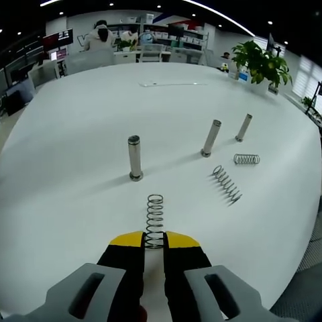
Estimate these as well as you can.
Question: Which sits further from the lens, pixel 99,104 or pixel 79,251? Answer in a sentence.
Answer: Pixel 99,104 is further.

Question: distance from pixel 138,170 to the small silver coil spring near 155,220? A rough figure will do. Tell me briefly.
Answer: Roughly 6 cm in a straight line.

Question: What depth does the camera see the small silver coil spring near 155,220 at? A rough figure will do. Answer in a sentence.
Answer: That's 14 cm.

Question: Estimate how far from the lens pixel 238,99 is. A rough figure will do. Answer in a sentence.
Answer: The camera is 45 cm from pixel 238,99.

